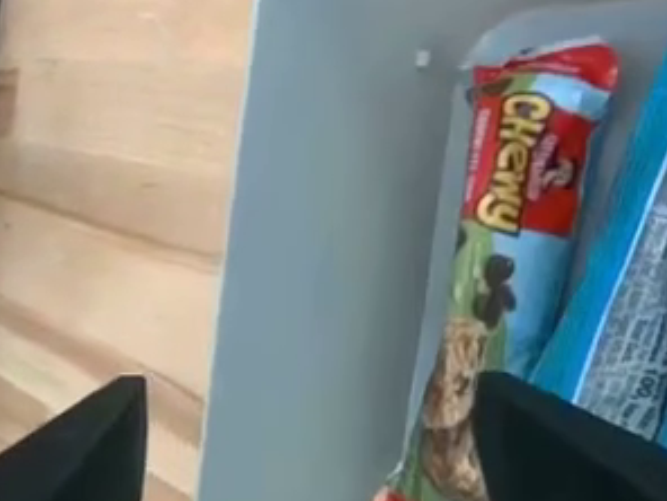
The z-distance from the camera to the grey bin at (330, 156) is 18.4 centimetres.
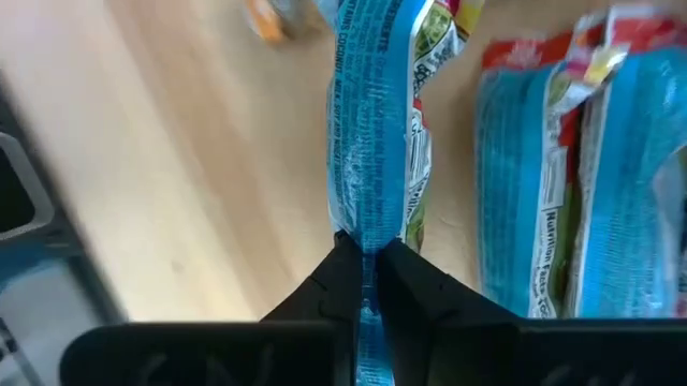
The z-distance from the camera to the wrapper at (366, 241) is 9.3 centimetres.
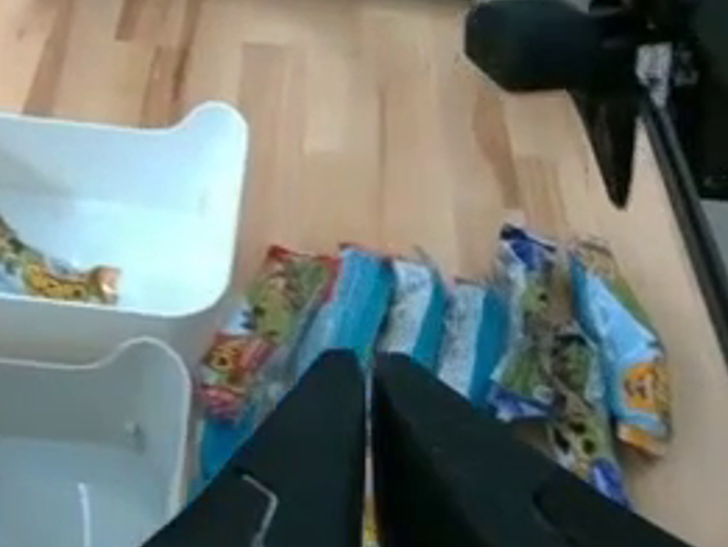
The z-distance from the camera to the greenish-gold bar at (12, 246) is 42.8 centimetres.
